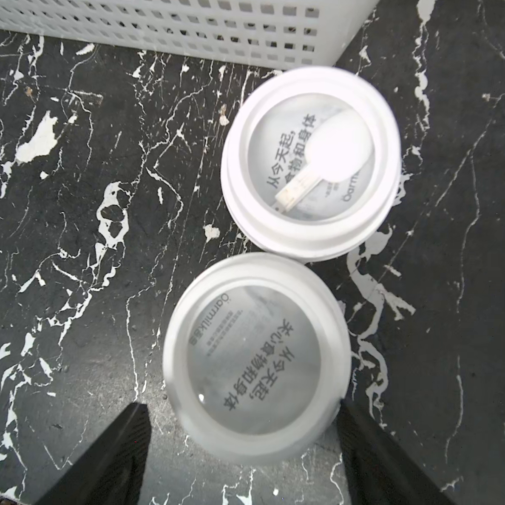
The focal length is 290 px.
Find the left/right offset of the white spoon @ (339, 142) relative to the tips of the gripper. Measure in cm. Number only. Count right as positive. 3.7
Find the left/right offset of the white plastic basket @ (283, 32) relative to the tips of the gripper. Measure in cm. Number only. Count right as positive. 1.9
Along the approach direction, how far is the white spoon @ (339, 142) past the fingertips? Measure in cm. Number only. 5.9
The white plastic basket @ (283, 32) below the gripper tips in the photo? no
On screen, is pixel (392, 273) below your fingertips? no
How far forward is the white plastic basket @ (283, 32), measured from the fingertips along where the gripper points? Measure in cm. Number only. 12.0
